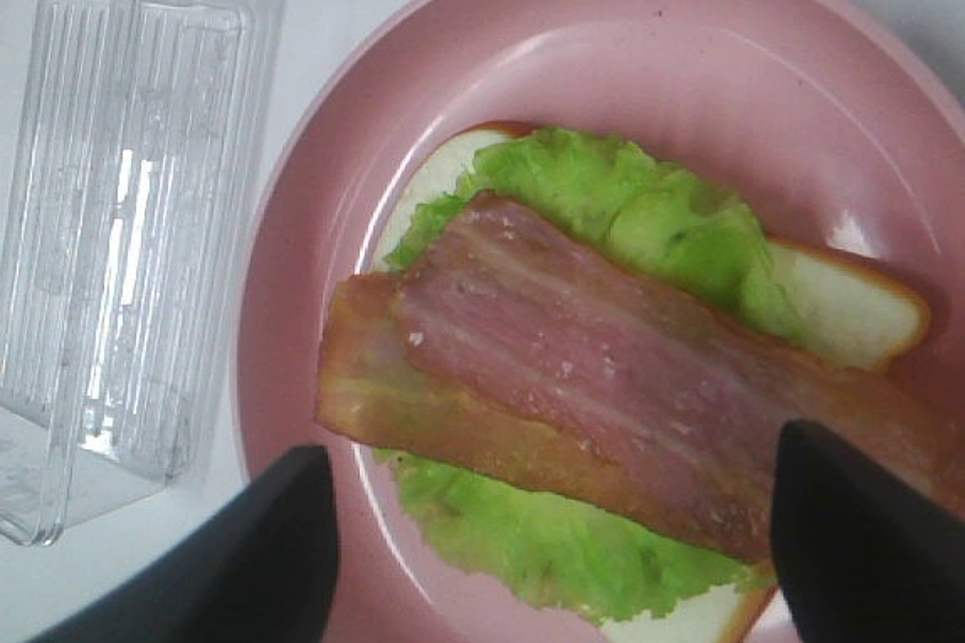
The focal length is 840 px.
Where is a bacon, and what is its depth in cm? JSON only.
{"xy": [595, 369], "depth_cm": 19.0}
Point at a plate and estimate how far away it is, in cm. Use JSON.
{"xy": [690, 46], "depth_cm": 20.7}
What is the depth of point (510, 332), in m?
0.202
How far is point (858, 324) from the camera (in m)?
0.173
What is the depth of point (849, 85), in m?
0.183
